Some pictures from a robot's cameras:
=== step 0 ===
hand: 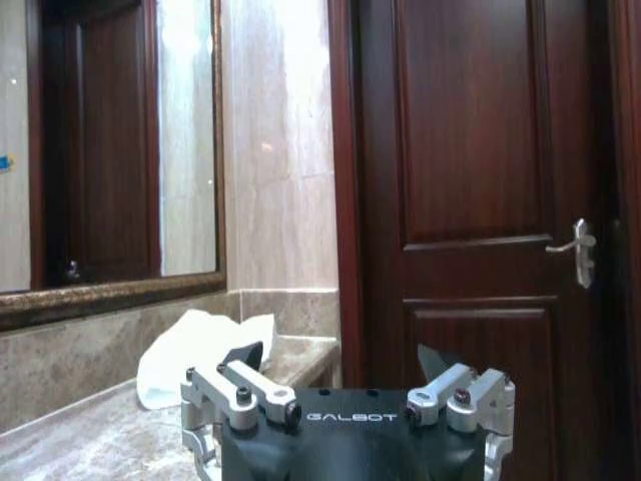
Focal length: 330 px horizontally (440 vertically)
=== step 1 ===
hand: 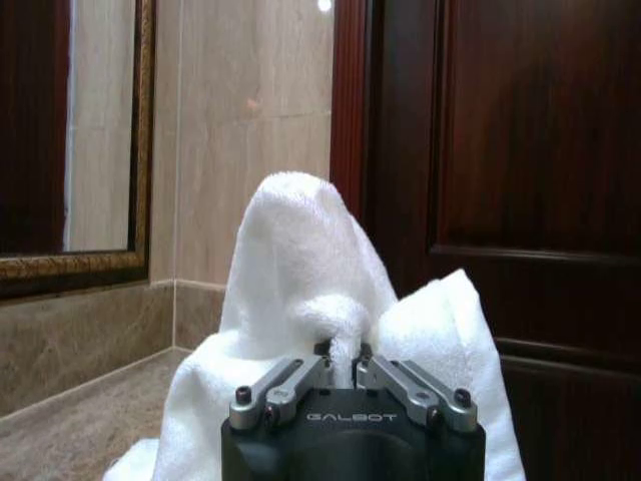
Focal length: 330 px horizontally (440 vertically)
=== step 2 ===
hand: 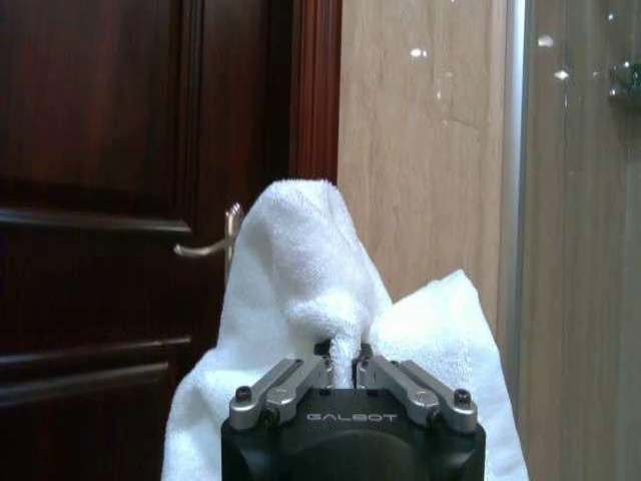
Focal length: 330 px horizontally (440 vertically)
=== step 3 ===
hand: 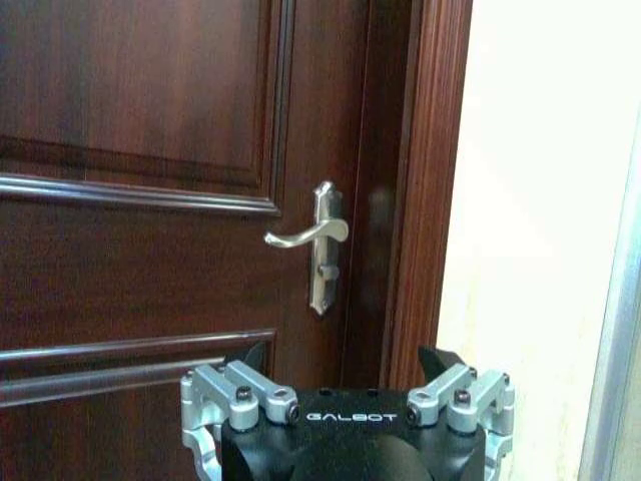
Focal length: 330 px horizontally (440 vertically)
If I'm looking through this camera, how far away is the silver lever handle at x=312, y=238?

17.1in

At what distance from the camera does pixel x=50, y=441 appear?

15.2in

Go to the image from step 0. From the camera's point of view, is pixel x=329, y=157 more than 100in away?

no

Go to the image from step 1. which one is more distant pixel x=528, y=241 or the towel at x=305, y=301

pixel x=528, y=241

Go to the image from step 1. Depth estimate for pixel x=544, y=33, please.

25.1in

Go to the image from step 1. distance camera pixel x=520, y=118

25.7in

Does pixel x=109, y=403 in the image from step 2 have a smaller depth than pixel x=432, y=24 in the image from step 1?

yes

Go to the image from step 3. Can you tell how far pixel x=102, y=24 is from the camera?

13.8in

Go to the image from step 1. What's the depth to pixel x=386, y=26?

28.8in

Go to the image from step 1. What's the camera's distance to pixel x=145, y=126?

26.9in

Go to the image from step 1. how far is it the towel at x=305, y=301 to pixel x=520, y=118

25.1in

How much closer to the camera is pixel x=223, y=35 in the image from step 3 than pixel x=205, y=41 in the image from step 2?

4.9in

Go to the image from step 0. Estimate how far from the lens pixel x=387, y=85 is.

44.5in

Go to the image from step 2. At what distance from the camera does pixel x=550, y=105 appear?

30.3in

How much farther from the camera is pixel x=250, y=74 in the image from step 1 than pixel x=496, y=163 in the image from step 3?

9.9in

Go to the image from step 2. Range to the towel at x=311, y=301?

7.8in

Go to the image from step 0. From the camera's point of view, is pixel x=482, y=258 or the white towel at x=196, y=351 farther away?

pixel x=482, y=258

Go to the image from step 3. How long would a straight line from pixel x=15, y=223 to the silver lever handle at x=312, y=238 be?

12.7in

